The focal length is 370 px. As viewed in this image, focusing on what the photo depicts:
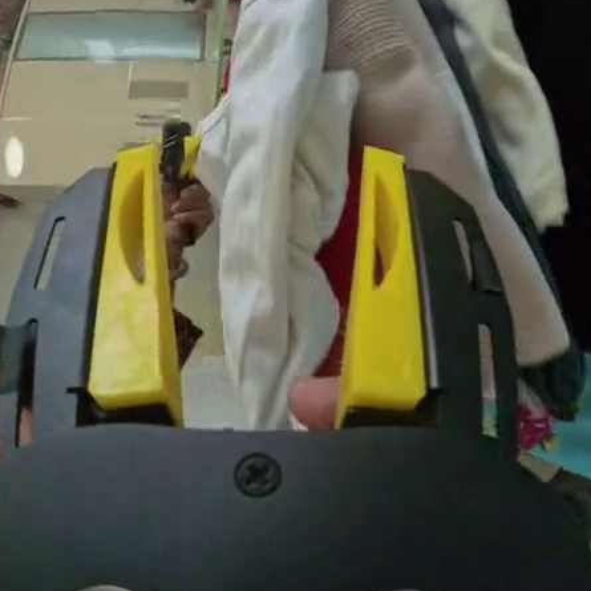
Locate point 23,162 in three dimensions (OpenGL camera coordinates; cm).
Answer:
(-198.7, 85.6, -212.5)

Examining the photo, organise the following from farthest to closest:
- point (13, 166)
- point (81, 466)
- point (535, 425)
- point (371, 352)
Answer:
1. point (13, 166)
2. point (535, 425)
3. point (371, 352)
4. point (81, 466)

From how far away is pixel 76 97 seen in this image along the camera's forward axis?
2177mm

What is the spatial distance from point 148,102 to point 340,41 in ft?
8.78

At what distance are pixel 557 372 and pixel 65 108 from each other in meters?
3.03

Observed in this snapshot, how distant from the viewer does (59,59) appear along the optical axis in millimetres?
2102

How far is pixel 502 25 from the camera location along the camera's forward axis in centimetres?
21.4

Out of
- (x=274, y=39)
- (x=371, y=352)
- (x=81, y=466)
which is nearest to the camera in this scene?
(x=81, y=466)

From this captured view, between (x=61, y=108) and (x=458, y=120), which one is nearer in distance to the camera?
(x=458, y=120)

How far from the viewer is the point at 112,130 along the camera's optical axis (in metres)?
2.27

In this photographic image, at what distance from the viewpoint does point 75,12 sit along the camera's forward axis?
6.848 feet

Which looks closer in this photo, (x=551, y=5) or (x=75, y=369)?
(x=75, y=369)

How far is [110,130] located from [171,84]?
0.59m

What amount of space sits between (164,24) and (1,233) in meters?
2.29

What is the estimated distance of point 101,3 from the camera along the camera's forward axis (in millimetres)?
2135

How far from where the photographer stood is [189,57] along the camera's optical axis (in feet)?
7.80

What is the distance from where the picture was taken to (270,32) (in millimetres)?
191

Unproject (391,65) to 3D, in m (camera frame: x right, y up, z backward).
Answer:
(0.067, 0.147, -0.210)

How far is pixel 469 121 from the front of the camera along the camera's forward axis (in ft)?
0.73

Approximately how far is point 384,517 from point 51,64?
329.3 cm

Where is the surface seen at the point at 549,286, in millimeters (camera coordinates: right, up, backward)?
(168, -3, -220)

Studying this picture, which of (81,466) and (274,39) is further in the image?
(274,39)
